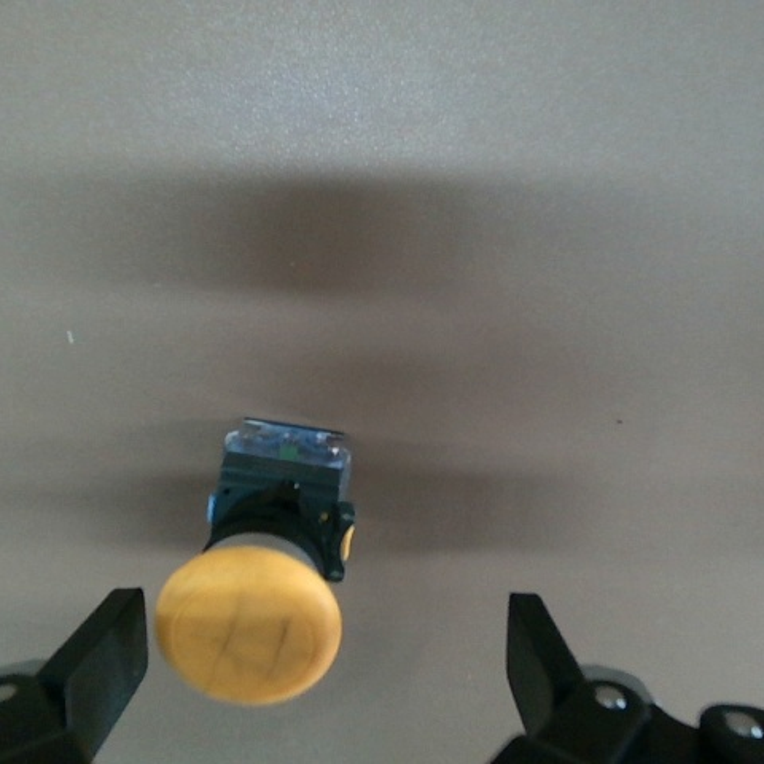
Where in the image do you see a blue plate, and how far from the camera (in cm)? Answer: not in frame
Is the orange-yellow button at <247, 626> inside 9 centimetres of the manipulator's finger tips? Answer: yep
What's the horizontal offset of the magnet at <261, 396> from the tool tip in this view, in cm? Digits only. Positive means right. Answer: not found
